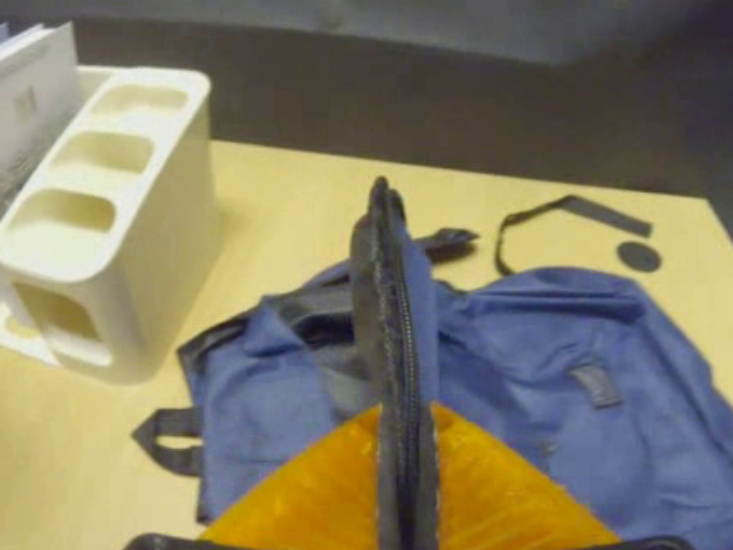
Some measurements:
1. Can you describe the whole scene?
A blue fabric bag with black straps and trim lies on a light wooden-looking table, with orange gripper fingers at its zippered edge. A cream plastic rack with rounded openings stands to the left, with papers or booklets beside it. A black strap and a small dark round object lie near the far right of the table, and the background is dark.
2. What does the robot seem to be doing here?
It seems to be gripping or handling the blue bag by its zippered edge.
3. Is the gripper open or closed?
The gripper looks closed on the black zippered edge of the bag.
4. Measure how much further back pixel column 332, row 256 is relative to the cream plastic bookshelf rack located at column 121, row 229. A rough figure will do.
About 24 centimeters further away.
